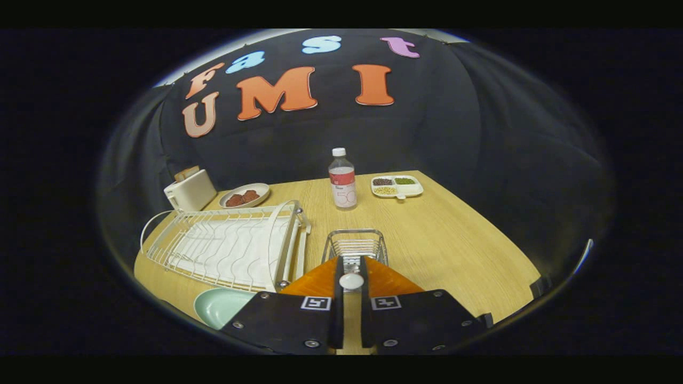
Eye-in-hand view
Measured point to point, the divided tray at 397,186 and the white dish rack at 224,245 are 51.4 centimeters apart.
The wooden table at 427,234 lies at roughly 34.6 centimeters from the camera.
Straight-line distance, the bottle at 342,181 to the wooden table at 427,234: 23.7 centimeters.
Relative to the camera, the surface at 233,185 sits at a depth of 69.4 centimeters.
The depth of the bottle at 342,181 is 40.4 centimeters.
